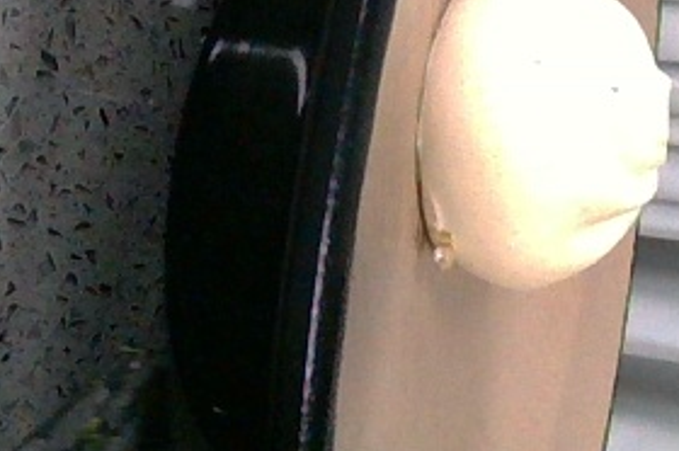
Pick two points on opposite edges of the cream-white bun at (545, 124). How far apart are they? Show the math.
Physical size ≈ 4.1 cm
Edge pixels: (420, 124), (668, 124)
Size in pixels = 668 − 420 = 248 px
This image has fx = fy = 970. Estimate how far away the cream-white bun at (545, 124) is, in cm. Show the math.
Distance = focal length × physical size / size in pixels = 970 × 4.1 / 248 = 16.0 cm
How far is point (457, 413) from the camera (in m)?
0.209
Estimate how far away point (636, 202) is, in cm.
15.9
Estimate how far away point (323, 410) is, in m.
0.067
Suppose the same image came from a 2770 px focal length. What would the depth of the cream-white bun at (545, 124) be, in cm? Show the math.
Distance = focal length × physical size / size in pixels = 2770 × 4.1 / 248 = 45.8 cm
